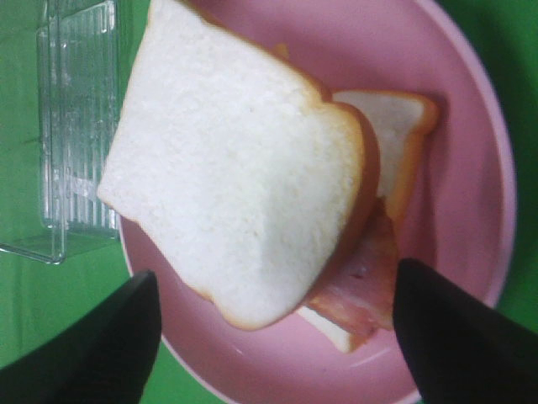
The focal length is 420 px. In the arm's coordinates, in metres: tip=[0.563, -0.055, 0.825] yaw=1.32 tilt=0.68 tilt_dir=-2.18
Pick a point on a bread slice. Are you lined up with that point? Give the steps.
Bread slice: pixel (247, 174)
Going straight down, the gripper lands at: (324, 266)
Gap right in the image: about -0.035 m
Gap up in the image: about 0.029 m
Image right, in the arm's axes = (cos(yaw), sin(yaw)) = (cos(1.32), sin(1.32)) = (0.248, 0.969)
Image up, in the arm's axes = (-sin(yaw), cos(yaw)) = (-0.969, 0.248)
Move = gap right * image right + gap up * image up = -0.035 * (0.248, 0.969) + 0.029 * (-0.969, 0.248) = (-0.037, -0.027) m
Target = tip + move = (0.563, -0.055) + (-0.037, -0.027) = (0.526, -0.082) m
Distance to move = sqrt((-0.037)^2 + (-0.027)^2) = 0.046 m
Lined up (within 0.02 m)? 0.046 >= 0.02, so no
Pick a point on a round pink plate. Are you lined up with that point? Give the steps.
Round pink plate: pixel (356, 44)
Going straight down, the gripper lands at: (324, 266)
Gap right in the image: about -0.014 m (measured parallel to the ground, though from here the point appears right of the landing spot)
Gap up in the image: about 0.083 m
Image right, in the arm's axes = (cos(yaw), sin(yaw)) = (cos(1.32), sin(1.32)) = (0.248, 0.969)
Image up, in the arm's axes = (-sin(yaw), cos(yaw)) = (-0.969, 0.248)
Move = gap right * image right + gap up * image up = -0.014 * (0.248, 0.969) + 0.083 * (-0.969, 0.248) = (-0.084, 0.007) m
Target = tip + move = (0.563, -0.055) + (-0.084, 0.007) = (0.479, -0.048) m
Distance to move = sqrt((-0.084)^2 + 0.007^2) = 0.084 m
Lined up (within 0.02 m)? 0.084 >= 0.02, so no
